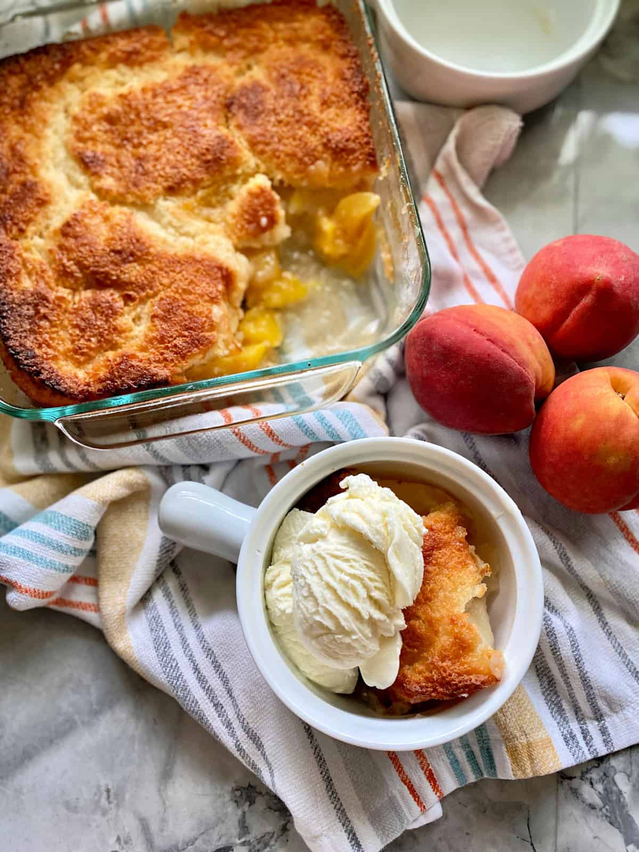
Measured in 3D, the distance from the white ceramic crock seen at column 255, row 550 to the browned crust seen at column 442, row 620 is 82 millimeters.
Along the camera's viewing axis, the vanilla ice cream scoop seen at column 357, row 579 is 488 millimeters out.
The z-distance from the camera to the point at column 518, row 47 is 653 millimeters.
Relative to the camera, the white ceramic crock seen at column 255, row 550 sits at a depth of 513 millimeters.
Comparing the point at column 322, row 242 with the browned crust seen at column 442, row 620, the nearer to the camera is the browned crust seen at column 442, row 620.
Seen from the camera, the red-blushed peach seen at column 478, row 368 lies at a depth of 539 millimeters.
